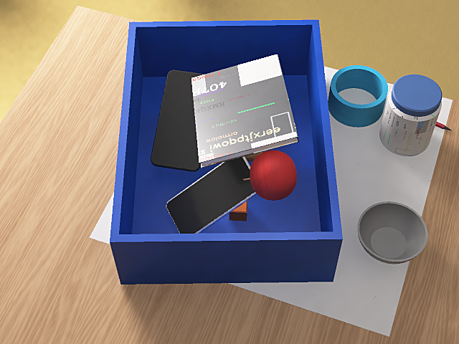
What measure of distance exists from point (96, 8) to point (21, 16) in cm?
26.2

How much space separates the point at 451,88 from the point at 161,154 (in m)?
1.600

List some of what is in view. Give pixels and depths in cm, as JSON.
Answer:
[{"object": "phone", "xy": [211, 197], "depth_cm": 112.0}]

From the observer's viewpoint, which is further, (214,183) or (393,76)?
(393,76)

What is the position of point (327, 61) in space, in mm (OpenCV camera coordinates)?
(328, -368, 2595)

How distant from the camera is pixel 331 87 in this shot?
4.071 ft

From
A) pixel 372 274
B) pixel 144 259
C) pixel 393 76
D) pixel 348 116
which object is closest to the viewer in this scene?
pixel 144 259

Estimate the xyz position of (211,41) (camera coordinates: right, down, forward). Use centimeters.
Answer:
(-2.9, -21.1, 124.7)

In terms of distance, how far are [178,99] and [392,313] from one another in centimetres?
45.2

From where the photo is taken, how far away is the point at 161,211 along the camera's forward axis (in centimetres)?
116.1

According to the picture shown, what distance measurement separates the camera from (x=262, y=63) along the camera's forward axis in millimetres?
1180

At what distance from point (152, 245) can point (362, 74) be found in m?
0.487

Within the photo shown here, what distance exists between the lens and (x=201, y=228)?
1.117m

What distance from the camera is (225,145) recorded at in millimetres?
1063

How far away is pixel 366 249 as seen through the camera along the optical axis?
1.084 m

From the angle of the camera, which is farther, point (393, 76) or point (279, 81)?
point (393, 76)

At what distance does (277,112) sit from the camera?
1.085 meters

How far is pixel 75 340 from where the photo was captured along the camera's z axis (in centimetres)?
104.8
